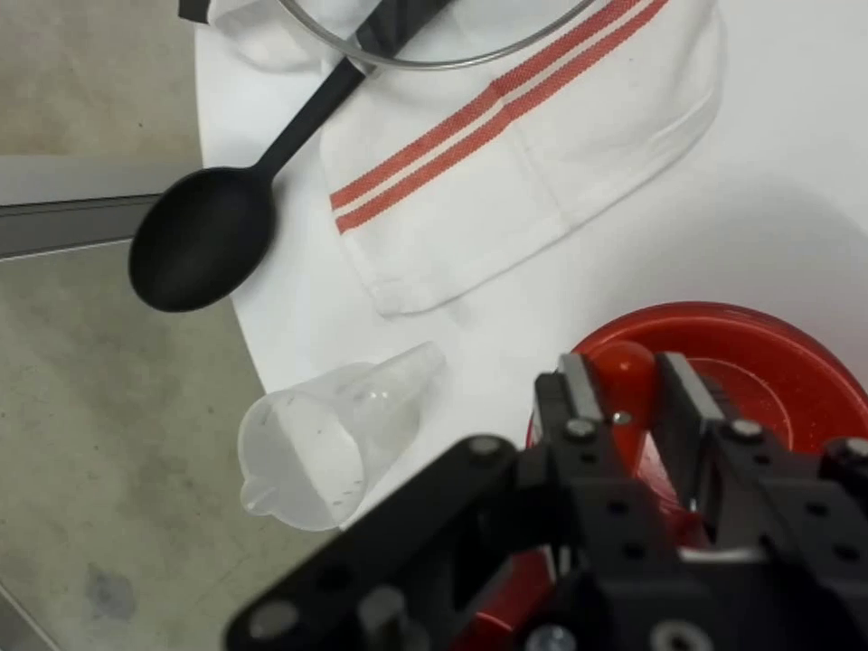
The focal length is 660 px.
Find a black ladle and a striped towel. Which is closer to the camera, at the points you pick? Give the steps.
Black ladle: pixel (202, 238), depth ~ 43.1 cm
Striped towel: pixel (484, 155), depth ~ 38.2 cm
Comparison: 38.2 < 43.1
Answer: striped towel
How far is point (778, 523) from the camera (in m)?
0.096
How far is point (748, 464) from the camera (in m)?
0.116
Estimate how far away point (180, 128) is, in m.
1.365
